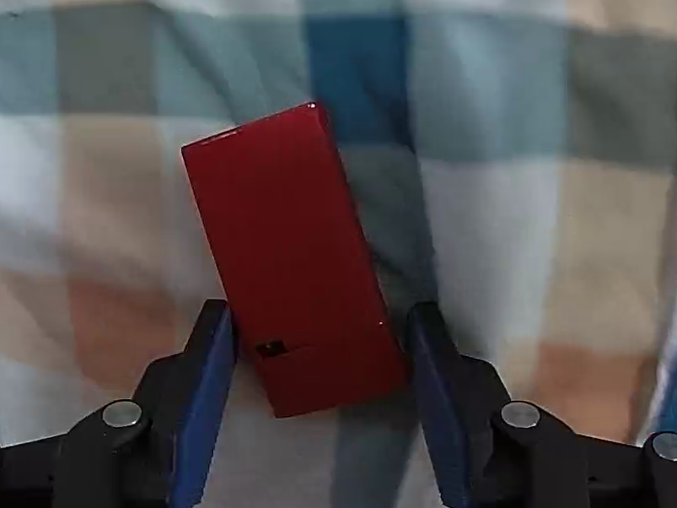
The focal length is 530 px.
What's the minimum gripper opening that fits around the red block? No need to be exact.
3 cm
